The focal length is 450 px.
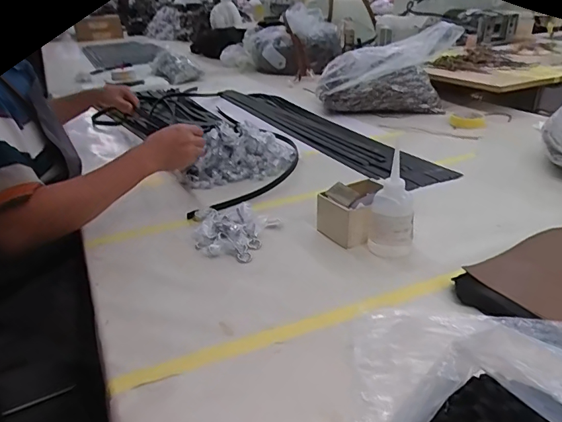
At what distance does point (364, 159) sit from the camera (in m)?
1.02

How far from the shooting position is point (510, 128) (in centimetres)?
117.3

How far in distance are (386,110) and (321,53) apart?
0.63 m

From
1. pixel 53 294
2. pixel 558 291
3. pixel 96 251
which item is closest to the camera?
pixel 558 291

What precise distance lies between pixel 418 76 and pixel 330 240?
81.0 cm

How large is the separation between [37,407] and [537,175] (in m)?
1.44

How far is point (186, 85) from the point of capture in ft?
5.62

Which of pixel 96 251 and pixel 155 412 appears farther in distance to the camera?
pixel 96 251

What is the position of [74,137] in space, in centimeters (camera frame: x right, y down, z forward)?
(-54.7, -19.4, 120.0)

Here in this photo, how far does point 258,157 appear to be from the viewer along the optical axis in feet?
3.14

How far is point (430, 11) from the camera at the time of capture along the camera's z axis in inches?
81.77

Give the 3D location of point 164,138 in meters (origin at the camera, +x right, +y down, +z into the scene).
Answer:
(-0.190, -0.118, 0.738)

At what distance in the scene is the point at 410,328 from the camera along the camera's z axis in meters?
0.48

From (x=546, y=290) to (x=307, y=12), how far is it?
5.239 feet

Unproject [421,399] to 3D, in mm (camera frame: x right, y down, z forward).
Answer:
(123, 165, 395)

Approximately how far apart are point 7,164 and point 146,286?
0.26m

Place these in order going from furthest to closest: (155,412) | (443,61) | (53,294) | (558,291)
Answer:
(443,61) → (53,294) → (558,291) → (155,412)

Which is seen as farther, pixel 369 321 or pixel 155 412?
pixel 369 321

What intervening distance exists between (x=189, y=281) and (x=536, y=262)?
47.7 cm

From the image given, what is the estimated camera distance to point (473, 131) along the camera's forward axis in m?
1.18

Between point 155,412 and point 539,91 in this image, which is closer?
point 155,412

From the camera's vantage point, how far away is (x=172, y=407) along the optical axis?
43.3 centimetres

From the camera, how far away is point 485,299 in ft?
1.85
